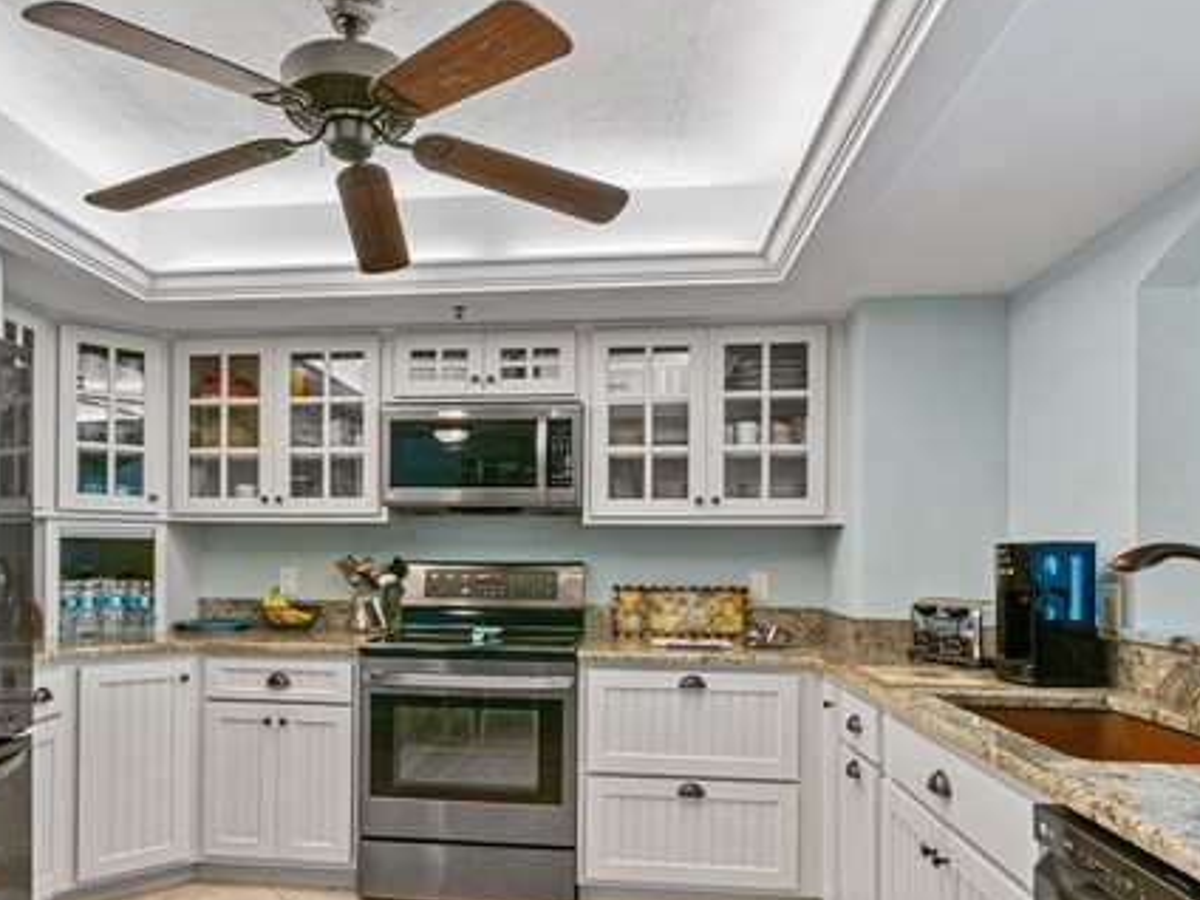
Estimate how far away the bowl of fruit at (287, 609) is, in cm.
349.7
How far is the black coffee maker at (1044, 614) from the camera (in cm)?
218.6
